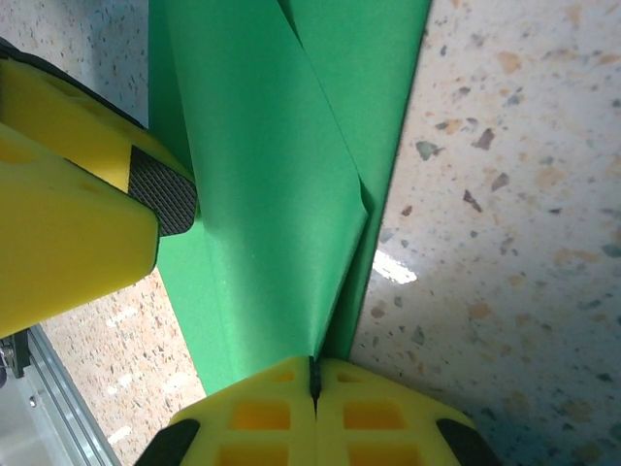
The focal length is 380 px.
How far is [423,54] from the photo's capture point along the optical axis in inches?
2.55

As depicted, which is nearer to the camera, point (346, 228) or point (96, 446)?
point (346, 228)

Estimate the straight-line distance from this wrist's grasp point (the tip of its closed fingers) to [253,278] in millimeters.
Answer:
30

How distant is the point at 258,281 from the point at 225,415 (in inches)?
1.51

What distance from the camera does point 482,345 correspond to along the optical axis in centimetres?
6.7

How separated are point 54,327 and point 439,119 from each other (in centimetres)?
29.5

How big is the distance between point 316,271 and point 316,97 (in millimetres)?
37

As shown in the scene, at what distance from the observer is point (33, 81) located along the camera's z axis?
10.0 cm

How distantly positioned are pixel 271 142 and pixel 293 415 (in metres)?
0.06

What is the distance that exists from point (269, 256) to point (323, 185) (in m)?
0.02

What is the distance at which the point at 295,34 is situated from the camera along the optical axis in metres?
0.08

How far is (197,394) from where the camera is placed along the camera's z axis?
0.14m

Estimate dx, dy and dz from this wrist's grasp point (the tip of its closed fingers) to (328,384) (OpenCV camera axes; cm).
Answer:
(0.2, -0.5, -1.8)

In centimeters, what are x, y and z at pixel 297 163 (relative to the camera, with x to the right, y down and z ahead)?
(-0.3, -1.6, 8.3)

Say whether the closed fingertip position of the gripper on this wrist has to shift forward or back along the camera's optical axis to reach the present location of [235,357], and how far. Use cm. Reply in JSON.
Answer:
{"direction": "forward", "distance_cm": 1.9}

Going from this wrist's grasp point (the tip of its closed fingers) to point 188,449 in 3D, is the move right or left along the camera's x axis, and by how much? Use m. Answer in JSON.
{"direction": "left", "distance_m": 0.020}

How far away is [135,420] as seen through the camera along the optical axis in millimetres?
191

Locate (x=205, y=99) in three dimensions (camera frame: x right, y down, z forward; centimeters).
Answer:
(-2.8, -3.5, 9.8)

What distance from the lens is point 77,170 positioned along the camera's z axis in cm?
7.1

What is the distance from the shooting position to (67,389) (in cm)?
27.1

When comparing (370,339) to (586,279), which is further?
(370,339)

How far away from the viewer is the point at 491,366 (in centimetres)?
6.7

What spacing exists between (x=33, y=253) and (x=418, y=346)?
0.235 ft

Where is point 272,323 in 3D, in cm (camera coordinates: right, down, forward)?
(-1.0, 2.2, 9.8)

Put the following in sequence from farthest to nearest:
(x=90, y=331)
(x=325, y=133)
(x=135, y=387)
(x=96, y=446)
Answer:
(x=96, y=446)
(x=90, y=331)
(x=135, y=387)
(x=325, y=133)

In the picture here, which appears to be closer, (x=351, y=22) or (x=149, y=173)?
(x=351, y=22)

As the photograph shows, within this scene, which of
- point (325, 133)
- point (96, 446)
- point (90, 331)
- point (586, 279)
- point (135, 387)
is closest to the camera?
point (586, 279)
